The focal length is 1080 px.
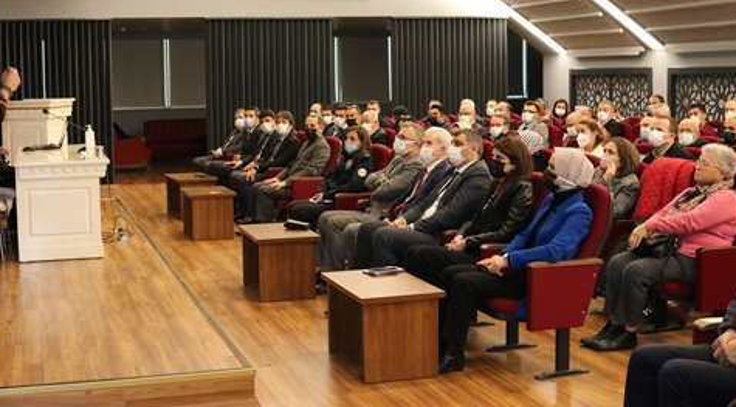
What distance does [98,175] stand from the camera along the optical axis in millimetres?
8134

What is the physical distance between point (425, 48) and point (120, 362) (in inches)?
529

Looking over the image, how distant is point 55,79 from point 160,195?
2.96 m

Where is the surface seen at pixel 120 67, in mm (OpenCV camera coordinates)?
(-4463, -2455, 19446)

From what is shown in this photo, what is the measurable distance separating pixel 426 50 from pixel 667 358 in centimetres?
1439

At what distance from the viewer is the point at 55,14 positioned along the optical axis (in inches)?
621

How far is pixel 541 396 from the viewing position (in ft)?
16.9

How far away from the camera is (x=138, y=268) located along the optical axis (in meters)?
7.78

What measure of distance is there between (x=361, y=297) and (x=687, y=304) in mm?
1838

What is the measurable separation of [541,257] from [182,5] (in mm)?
12173

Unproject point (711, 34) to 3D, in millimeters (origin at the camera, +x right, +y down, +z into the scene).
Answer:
(4760, -2337, 14959)

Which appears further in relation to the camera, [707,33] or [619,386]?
[707,33]

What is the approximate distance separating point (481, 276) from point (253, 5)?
12102 mm

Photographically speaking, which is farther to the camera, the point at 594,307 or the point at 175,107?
the point at 175,107

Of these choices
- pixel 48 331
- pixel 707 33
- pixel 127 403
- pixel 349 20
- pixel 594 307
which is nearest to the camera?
pixel 127 403

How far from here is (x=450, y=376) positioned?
18.0 ft

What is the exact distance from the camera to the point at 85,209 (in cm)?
815

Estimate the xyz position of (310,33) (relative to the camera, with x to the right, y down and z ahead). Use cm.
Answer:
(-92, -273, 1728)

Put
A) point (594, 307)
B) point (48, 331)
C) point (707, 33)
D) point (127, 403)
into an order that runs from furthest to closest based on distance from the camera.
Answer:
point (707, 33) > point (594, 307) > point (48, 331) > point (127, 403)

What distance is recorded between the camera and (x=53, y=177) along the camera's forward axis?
8.02 metres

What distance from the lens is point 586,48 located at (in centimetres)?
1820

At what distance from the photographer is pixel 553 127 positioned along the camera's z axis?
1212cm
